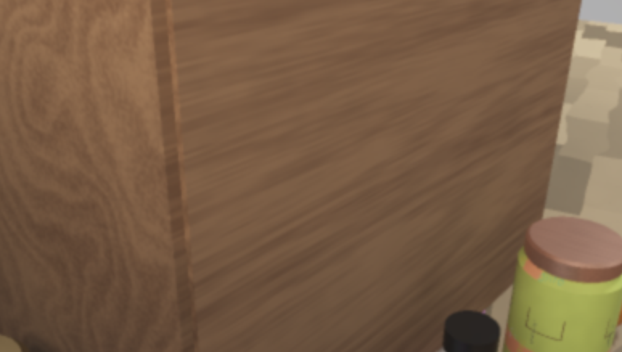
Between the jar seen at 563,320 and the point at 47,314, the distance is 32 centimeters.
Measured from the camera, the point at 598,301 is 43 centimeters away.
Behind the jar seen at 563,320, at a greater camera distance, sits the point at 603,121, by 67 centimeters.
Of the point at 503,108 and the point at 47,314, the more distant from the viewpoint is the point at 503,108.
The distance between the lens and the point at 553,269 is 43 centimeters.
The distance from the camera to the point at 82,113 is 32 centimeters.
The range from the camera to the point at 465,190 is 51 centimeters.
